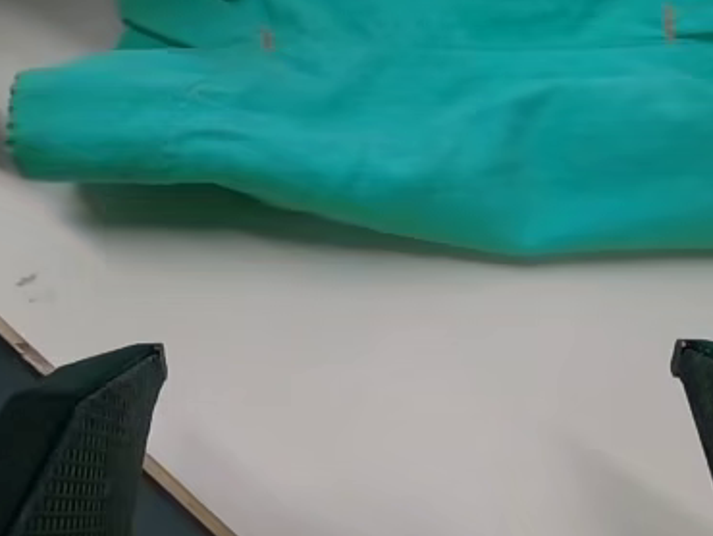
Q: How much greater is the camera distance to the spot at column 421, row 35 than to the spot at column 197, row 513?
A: by 1.7 inches
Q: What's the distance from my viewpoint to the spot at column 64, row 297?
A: It's about 7.2 inches away.
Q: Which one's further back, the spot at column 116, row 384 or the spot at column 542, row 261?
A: The spot at column 542, row 261, it's more distant.
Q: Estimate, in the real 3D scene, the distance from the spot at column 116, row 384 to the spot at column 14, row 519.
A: About 1.0 inches apart.
